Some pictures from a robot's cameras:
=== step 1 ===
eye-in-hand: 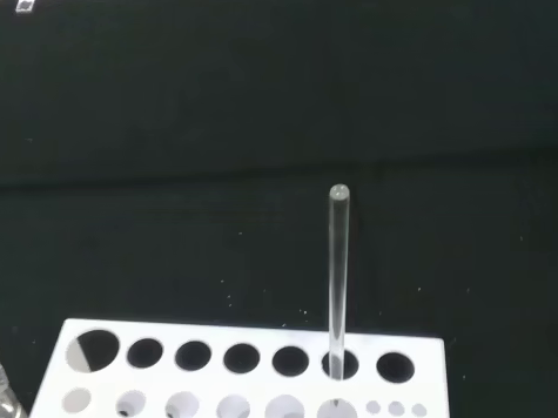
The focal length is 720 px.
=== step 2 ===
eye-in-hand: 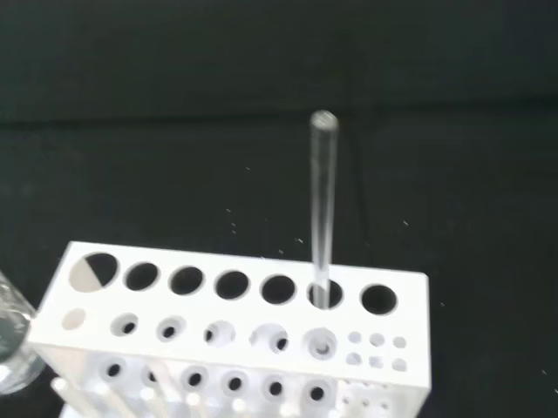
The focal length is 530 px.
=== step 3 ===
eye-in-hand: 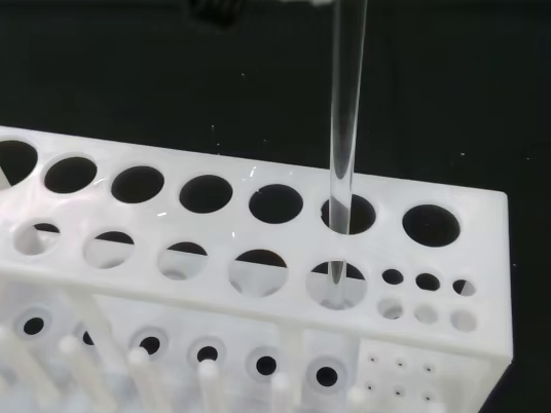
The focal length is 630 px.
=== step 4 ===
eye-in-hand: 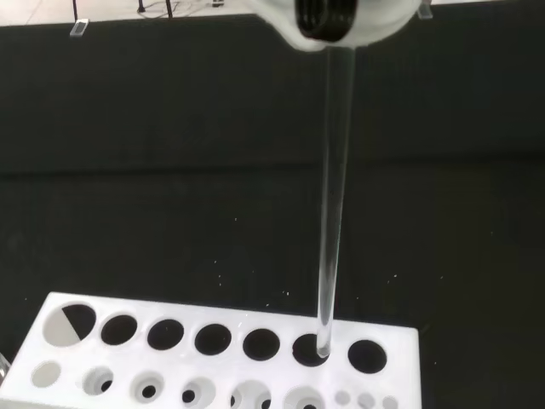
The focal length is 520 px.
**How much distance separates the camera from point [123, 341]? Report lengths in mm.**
316

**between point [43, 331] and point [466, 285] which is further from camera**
point [466, 285]

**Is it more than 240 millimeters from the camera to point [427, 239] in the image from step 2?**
Yes.

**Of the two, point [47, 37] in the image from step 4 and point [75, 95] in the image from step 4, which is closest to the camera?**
point [75, 95] in the image from step 4

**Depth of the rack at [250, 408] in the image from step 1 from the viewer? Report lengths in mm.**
403

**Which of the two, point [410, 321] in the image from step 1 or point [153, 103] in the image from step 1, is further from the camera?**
point [153, 103] in the image from step 1

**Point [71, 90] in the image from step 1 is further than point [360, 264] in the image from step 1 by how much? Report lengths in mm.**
168

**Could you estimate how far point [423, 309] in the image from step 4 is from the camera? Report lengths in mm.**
412

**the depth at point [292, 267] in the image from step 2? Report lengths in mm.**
328

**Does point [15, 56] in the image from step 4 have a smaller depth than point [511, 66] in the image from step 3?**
No.

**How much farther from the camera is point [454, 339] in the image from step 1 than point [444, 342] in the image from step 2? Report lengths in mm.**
133

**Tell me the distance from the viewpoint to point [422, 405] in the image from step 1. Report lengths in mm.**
389

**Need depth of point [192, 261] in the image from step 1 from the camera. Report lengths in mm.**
580

